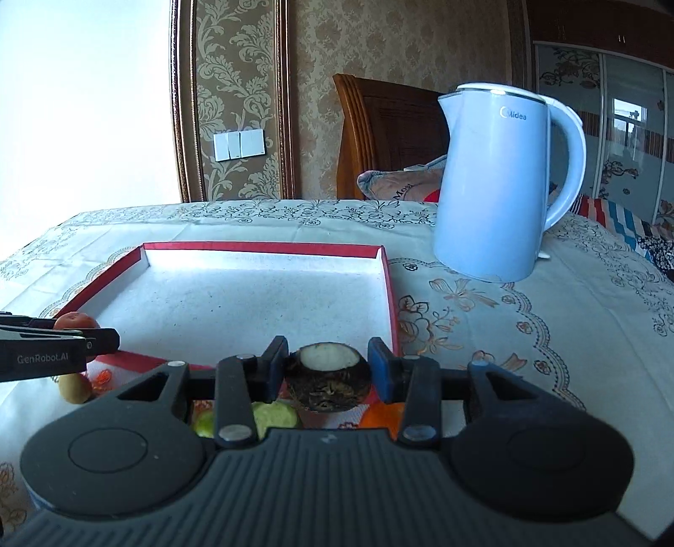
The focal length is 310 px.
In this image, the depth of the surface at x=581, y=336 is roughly 9.4 in.
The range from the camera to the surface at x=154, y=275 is 14.4 in.
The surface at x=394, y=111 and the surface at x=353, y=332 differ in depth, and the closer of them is the surface at x=353, y=332.
